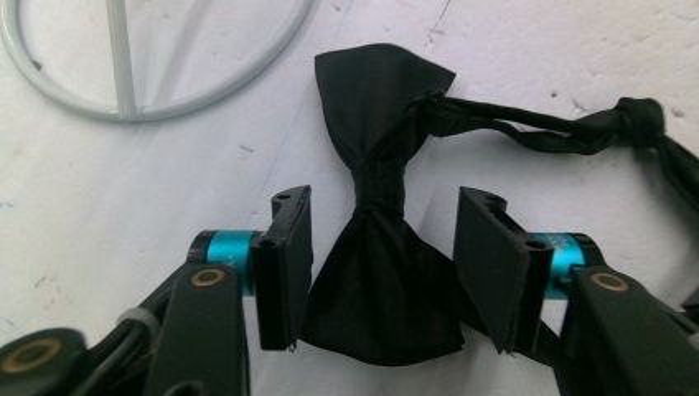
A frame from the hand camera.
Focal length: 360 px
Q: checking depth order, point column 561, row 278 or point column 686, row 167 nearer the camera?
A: point column 561, row 278
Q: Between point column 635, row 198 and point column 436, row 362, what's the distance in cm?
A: approx. 8.2 centimetres
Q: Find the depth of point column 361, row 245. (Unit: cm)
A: approx. 10.4 centimetres
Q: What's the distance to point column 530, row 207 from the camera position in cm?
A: approx. 11.6 centimetres
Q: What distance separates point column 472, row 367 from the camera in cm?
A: approx. 10.8 centimetres
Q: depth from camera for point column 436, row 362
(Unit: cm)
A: approx. 10.9 centimetres
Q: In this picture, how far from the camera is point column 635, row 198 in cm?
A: approx. 11.3 centimetres
